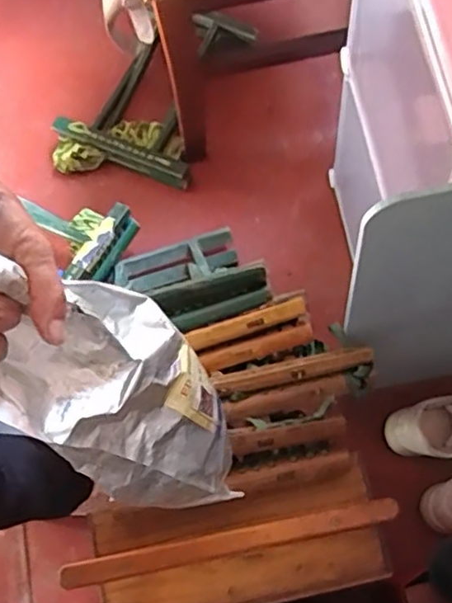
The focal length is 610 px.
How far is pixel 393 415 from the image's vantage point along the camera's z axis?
3.346 feet

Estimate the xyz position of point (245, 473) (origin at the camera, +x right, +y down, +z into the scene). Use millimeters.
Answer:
(25, 221, 750)

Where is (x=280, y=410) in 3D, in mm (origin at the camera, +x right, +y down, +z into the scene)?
(74, 149, 801)

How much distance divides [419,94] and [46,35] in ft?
3.13

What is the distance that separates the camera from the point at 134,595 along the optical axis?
0.75 m

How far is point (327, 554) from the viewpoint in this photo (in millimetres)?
745

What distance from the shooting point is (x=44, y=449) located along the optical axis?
3.067 ft

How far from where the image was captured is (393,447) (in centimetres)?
101.3

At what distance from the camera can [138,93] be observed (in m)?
1.31

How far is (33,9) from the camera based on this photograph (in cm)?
149.7

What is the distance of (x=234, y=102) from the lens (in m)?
1.37

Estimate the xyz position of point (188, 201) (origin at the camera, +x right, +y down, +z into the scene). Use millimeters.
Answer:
(-73, -193, 1306)

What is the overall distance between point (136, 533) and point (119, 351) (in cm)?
44.0

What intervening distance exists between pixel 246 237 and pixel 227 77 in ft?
1.15

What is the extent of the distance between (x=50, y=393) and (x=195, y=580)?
0.45 m

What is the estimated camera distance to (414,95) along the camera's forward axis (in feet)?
2.79
